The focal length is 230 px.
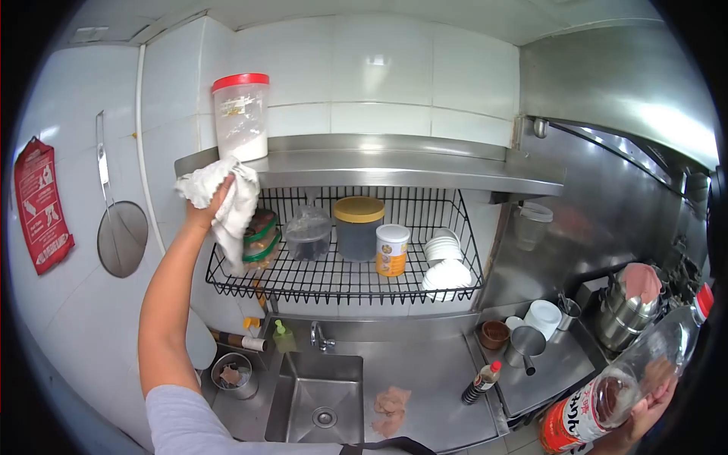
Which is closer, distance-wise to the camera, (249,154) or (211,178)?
(211,178)

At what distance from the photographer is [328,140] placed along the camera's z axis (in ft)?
2.500

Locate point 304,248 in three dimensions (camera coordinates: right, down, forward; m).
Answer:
(-0.188, 0.068, 0.660)

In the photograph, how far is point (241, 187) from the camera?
390mm

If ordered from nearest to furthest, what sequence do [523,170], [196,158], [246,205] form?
[246,205], [196,158], [523,170]

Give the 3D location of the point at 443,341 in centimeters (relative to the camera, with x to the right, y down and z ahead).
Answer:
(37.4, 58.4, 102.3)

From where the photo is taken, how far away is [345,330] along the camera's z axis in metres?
0.951

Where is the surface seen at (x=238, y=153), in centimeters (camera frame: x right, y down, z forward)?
(-33.2, -18.3, 51.1)

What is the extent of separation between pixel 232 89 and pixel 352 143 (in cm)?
43.5

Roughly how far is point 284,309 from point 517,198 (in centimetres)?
104.4

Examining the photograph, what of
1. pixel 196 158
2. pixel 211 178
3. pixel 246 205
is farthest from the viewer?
pixel 196 158

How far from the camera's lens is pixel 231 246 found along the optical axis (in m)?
0.407

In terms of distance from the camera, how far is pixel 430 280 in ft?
1.808

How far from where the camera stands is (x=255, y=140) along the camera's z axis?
0.526 metres

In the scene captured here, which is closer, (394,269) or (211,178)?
(211,178)

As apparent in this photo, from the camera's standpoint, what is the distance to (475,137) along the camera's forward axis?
25.76 inches

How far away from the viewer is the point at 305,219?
64.1 centimetres

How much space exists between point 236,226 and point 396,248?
37.5cm

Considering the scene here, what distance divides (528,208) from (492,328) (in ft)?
2.117

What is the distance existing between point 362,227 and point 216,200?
0.393 metres

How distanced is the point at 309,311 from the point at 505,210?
2.903 feet

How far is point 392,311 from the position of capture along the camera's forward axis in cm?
93.2
